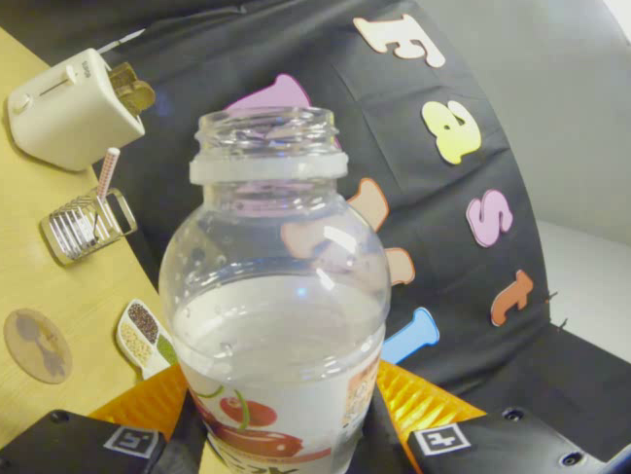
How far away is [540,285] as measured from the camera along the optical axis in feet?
3.788

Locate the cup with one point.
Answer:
[86,225]

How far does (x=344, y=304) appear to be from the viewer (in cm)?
7.7

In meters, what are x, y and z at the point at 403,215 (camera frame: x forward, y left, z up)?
(0.910, -0.260, 0.071)

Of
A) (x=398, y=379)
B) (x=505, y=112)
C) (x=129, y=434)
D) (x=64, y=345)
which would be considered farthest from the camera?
(x=505, y=112)

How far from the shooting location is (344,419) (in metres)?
0.085

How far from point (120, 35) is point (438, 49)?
1.177 m

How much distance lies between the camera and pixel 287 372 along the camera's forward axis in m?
0.072

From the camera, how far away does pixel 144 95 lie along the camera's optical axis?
1.353ft

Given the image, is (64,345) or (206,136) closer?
(206,136)

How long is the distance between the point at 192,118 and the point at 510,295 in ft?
4.268

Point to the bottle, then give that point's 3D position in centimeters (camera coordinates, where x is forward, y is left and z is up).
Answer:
(276, 305), at (7.3, 0.9, -1.8)

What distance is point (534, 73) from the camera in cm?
103.6

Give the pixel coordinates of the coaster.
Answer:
(37, 344)

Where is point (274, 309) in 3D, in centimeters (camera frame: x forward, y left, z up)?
(7.3, 0.9, -2.0)

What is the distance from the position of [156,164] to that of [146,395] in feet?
2.458

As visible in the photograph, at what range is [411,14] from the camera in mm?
993

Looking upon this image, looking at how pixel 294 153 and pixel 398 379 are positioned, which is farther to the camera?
pixel 398 379

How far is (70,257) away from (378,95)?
0.947 meters

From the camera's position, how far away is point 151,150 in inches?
27.60
